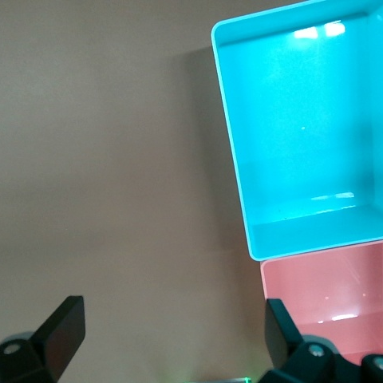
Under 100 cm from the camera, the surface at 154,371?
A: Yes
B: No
A
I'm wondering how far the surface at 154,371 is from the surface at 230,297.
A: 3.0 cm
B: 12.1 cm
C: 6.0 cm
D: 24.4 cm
D
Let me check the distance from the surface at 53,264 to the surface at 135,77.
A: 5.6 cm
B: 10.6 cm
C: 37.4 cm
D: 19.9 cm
C
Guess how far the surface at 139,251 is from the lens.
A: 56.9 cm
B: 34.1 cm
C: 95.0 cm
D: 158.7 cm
A
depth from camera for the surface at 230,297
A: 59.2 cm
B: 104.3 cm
A
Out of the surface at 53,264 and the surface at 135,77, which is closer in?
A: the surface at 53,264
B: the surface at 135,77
B
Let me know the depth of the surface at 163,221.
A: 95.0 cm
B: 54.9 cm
B
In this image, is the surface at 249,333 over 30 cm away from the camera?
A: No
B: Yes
B
